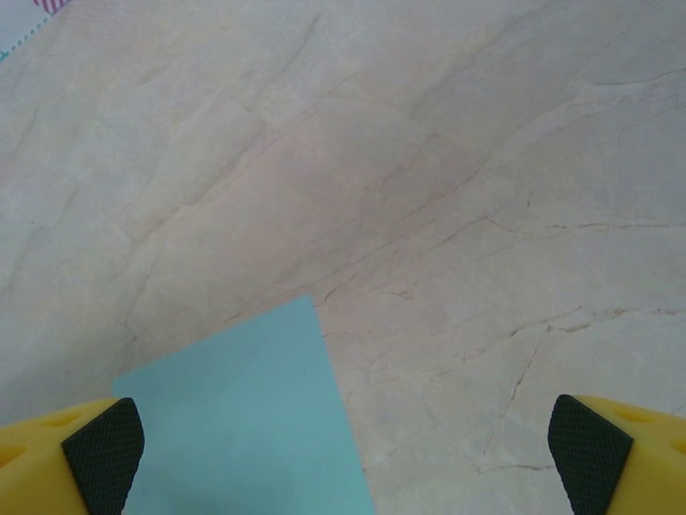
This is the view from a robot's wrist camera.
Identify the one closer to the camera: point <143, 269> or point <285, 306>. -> Point <285, 306>
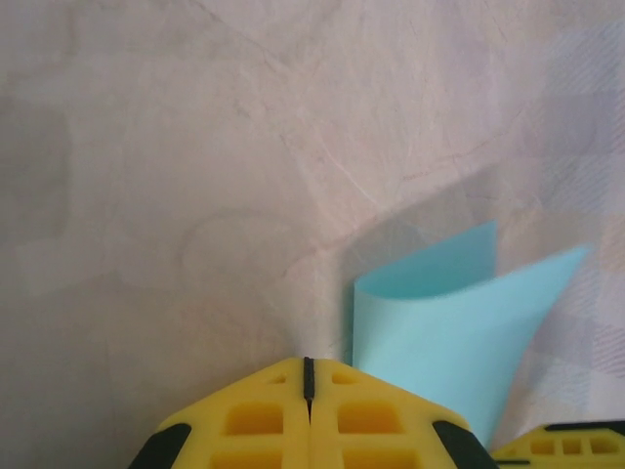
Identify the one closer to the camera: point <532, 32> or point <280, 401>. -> Point <280, 401>
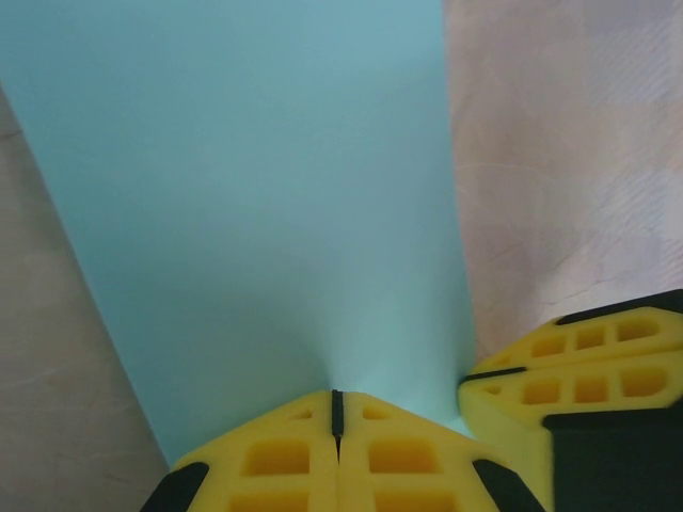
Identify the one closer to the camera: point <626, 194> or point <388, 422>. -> Point <388, 422>
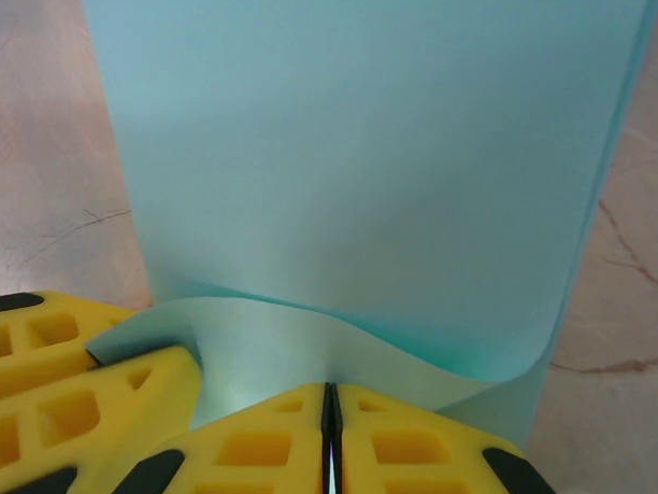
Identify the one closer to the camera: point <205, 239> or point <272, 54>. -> Point <272, 54>
